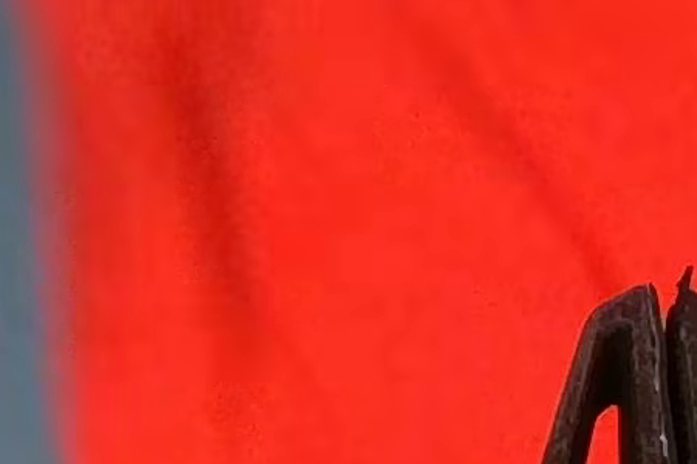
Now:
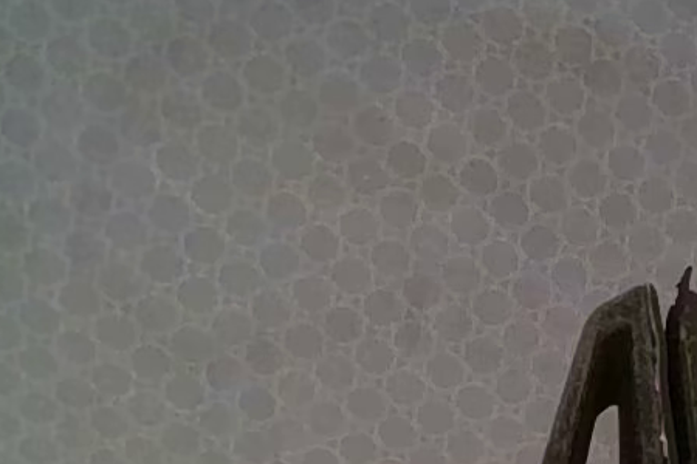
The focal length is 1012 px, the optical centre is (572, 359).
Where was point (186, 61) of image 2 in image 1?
out of view
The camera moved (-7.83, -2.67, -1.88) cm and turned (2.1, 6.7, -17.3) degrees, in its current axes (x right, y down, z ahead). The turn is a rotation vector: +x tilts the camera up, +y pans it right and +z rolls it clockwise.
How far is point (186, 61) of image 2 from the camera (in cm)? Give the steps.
Same point in image 1: out of view, so can't triangulate
Depth ≈ 18.2 cm
